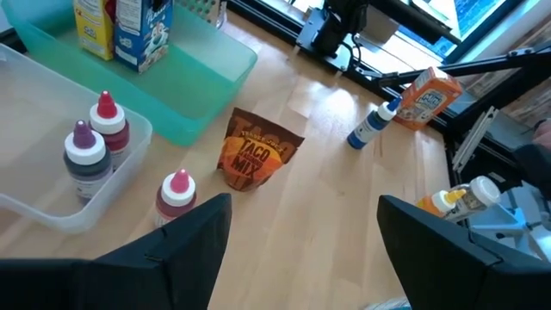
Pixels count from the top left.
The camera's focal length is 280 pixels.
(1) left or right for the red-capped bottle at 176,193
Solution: left
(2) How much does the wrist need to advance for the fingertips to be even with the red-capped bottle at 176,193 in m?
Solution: 0.114 m
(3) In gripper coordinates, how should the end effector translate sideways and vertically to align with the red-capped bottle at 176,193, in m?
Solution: 0.096 m to the left; 0.053 m down
